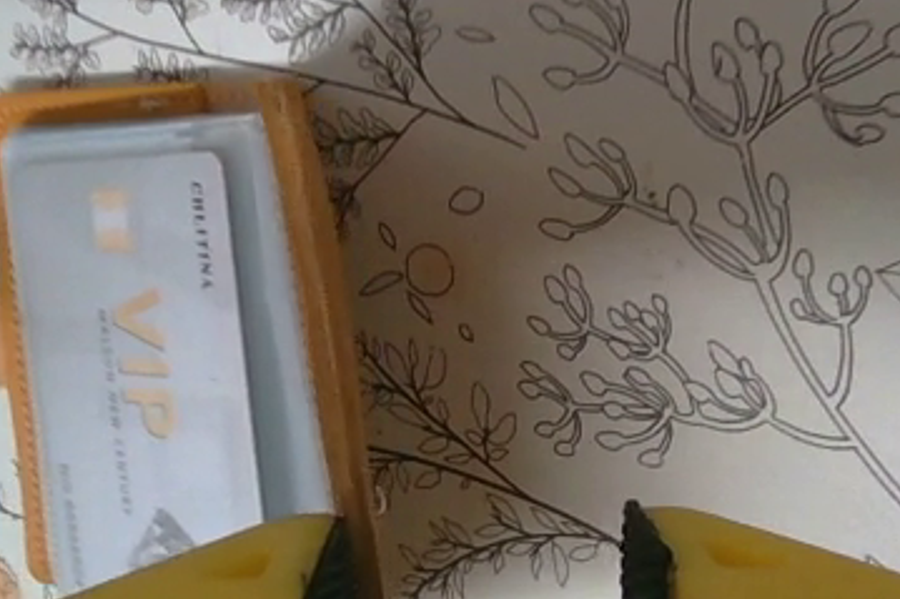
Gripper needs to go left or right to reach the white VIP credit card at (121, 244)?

Left

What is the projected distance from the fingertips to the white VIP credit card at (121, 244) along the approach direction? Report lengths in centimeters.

About 8.2 centimeters

